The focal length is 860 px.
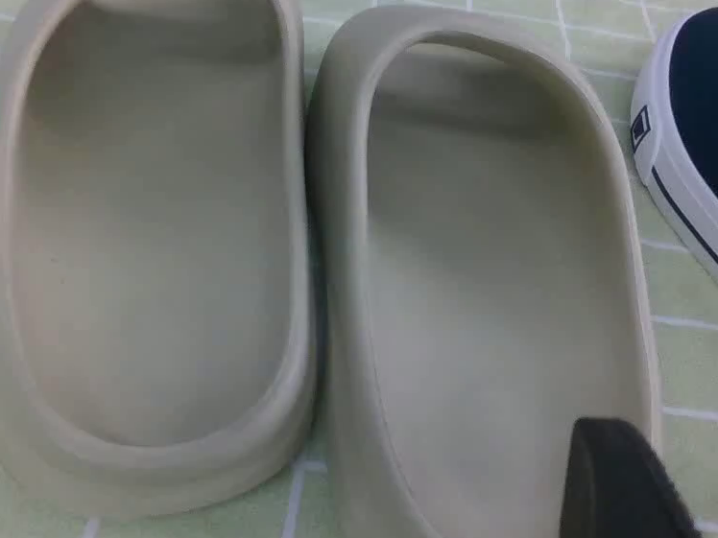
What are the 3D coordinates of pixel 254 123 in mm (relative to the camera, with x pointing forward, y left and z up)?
(297, 36, 50)

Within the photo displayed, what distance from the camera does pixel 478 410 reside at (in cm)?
23.6

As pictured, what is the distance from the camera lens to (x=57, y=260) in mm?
249

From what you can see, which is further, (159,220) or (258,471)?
(159,220)

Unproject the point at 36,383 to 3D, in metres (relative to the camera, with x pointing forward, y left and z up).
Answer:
(0.207, 0.076, -0.027)

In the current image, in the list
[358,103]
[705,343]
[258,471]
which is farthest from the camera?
[705,343]

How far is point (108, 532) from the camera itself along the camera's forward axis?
0.22 metres

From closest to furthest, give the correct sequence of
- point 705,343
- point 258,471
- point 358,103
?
point 258,471 < point 358,103 < point 705,343

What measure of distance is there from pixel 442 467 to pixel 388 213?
0.09m

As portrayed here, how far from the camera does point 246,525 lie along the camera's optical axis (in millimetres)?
222

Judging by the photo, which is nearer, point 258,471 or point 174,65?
point 258,471

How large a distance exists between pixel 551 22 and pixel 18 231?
11.84 inches

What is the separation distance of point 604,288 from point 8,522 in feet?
0.57

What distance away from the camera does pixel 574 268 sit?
0.892ft

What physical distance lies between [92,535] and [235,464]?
40 millimetres

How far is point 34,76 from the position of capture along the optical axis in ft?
0.84

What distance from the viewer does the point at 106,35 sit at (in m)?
0.30

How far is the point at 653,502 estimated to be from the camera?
0.09 metres

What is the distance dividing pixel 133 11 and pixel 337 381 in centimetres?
15.6

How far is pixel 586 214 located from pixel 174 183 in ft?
0.43

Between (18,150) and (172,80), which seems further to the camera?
(172,80)

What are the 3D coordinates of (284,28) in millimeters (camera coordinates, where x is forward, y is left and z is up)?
(271, 23, 75)

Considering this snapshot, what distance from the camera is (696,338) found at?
0.966ft
